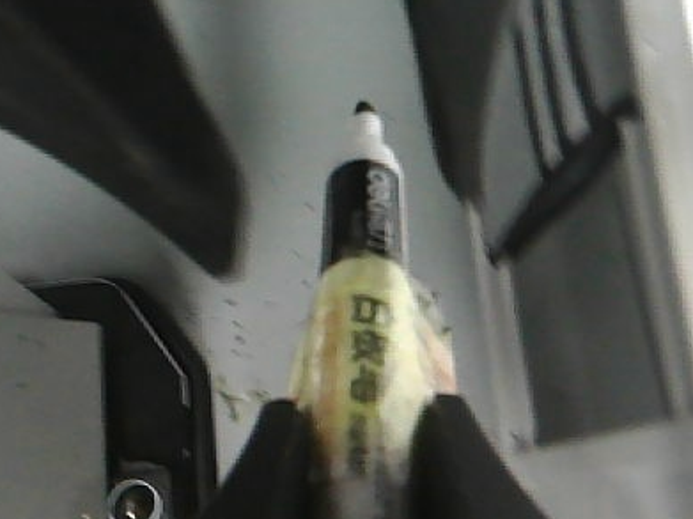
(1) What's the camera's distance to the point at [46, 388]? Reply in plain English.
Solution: The point at [46, 388] is at a depth of 75.7 cm.
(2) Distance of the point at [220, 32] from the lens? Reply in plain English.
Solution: The distance from the camera to the point at [220, 32] is 123.9 cm.
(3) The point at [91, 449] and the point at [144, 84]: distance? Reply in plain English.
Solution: A straight line from the point at [91, 449] to the point at [144, 84] would be 76.3 cm long.
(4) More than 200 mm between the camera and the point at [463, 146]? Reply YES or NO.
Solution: NO
